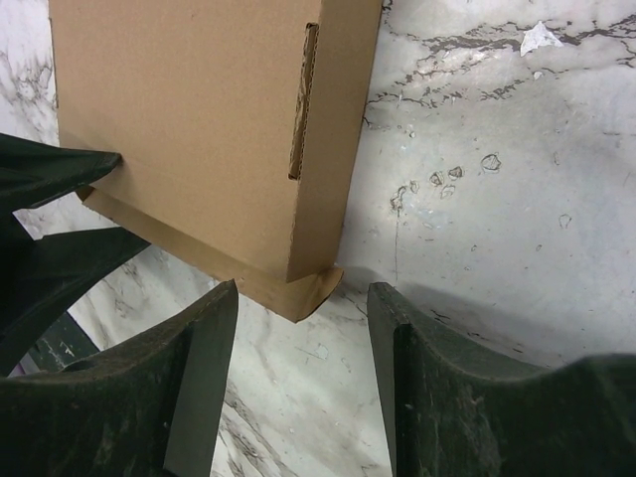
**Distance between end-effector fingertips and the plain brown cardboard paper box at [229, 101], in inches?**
3.0

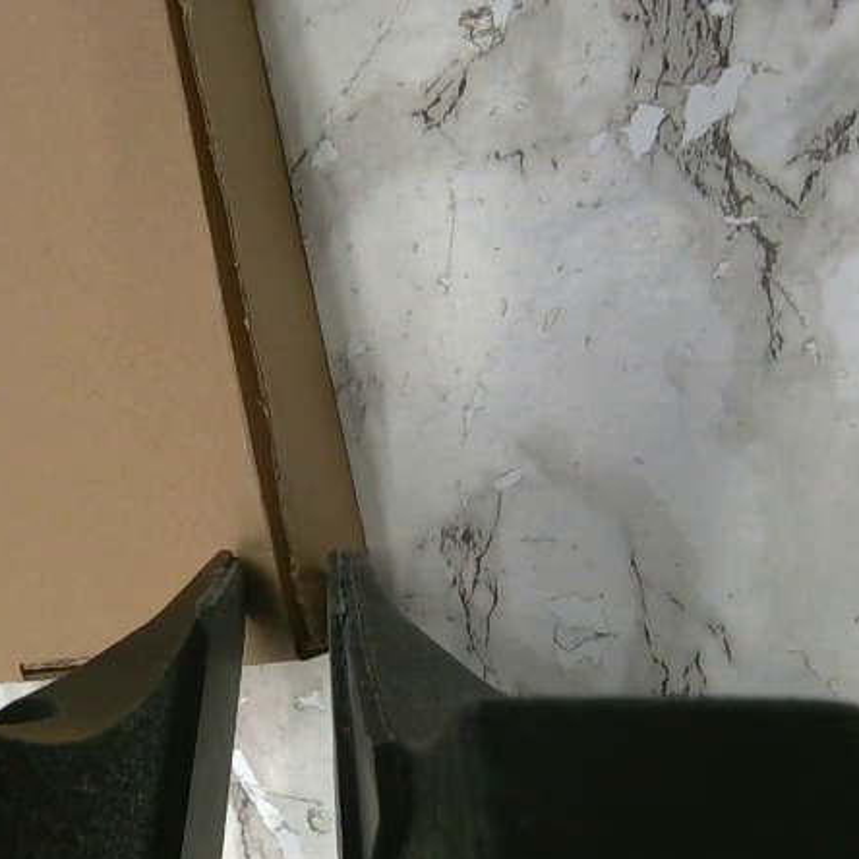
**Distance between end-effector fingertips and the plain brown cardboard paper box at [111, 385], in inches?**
2.3

